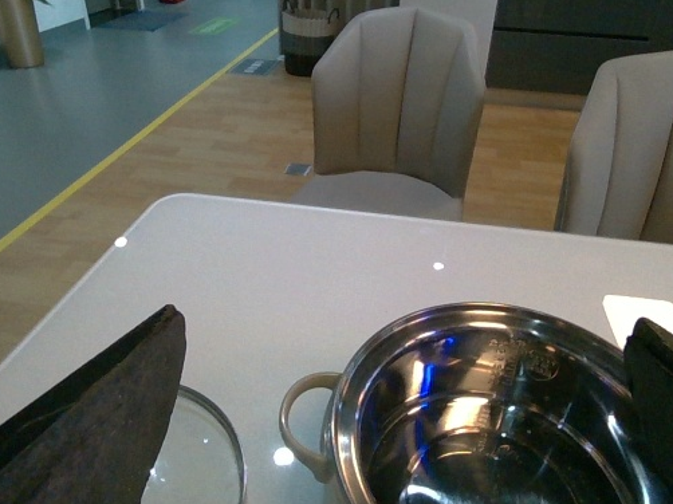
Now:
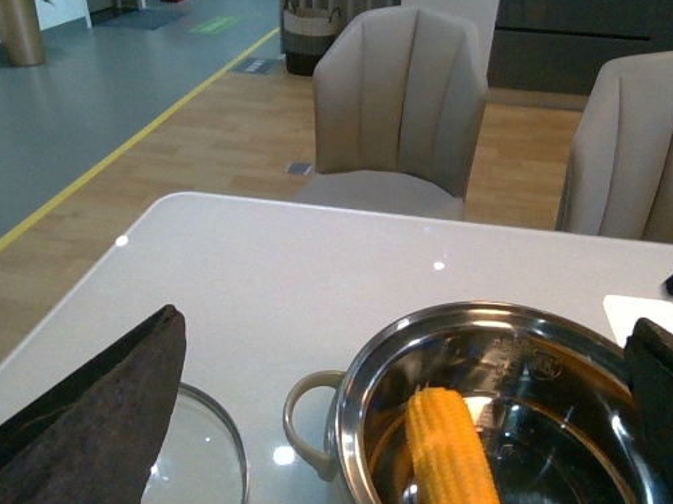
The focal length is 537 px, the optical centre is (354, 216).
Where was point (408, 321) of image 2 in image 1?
[404, 322]
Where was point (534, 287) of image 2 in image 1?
[532, 287]
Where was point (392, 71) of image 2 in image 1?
[390, 72]
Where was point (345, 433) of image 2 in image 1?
[341, 435]
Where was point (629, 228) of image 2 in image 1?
[627, 228]
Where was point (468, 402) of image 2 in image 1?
[465, 403]
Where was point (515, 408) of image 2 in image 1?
[511, 408]
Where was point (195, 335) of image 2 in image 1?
[193, 337]
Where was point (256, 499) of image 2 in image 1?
[254, 500]
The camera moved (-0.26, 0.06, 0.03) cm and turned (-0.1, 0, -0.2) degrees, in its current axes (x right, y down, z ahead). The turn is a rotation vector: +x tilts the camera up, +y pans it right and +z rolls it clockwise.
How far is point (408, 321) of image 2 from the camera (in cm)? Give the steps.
Match in image 1: (404, 322)
Lens distortion: small
Corrected for the turn = (404, 322) rotated by (0.1, 0, 0.2) degrees = (404, 321)
Shift in x = 404 - 408 = -4 px, too small to triangulate
Depth ≈ 41.4 cm
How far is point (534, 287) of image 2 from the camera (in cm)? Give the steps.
Match in image 1: (532, 287)
Lens distortion: small
Corrected for the turn = (532, 287) rotated by (0.1, 0, 0.2) degrees = (532, 287)
Shift in x = 532 - 534 = -2 px, too small to triangulate
Depth ≈ 69.3 cm
